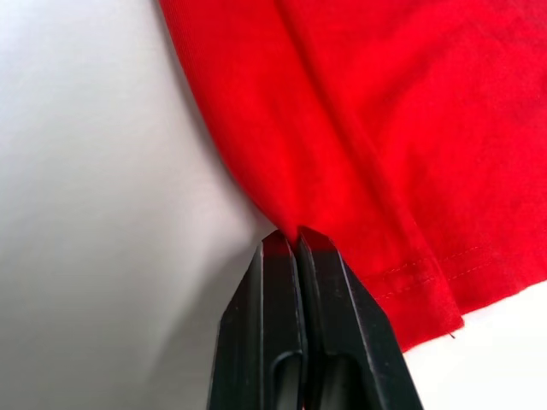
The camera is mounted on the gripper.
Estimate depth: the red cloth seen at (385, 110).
I'd estimate 0.115 meters.
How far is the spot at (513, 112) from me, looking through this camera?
Roughly 0.135 meters from the viewpoint.
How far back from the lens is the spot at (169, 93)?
Around 0.106 meters.
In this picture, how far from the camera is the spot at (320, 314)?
0.061 meters or so.
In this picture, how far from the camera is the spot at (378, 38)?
The depth is 0.124 meters.
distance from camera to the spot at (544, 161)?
That's 0.130 meters.
